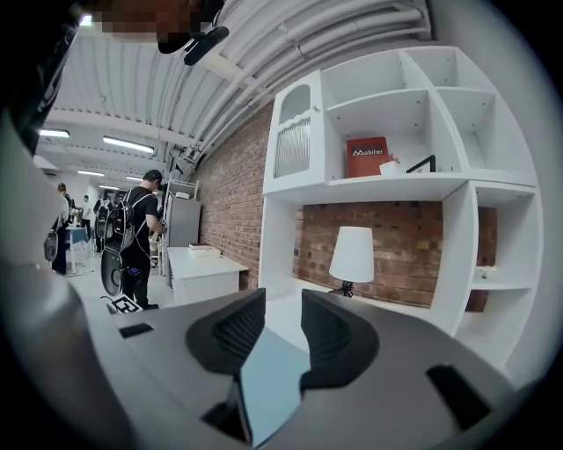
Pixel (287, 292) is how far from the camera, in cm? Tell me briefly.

The range from the camera to pixel (287, 292) is 72.2 cm.

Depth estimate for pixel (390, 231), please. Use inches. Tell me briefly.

Measured from the camera, pixel (390, 231) is 20.0 in away.

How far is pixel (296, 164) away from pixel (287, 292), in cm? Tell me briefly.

Pixel (296, 164) and pixel (287, 292) sit about 66.8 cm from each other.

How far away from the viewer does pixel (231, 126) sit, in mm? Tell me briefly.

From the lens, pixel (231, 126) is about 1690 mm away.

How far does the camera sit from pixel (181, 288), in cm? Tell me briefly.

Relative to the camera, pixel (181, 288) sits at a depth of 74.1 cm.

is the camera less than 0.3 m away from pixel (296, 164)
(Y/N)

N.

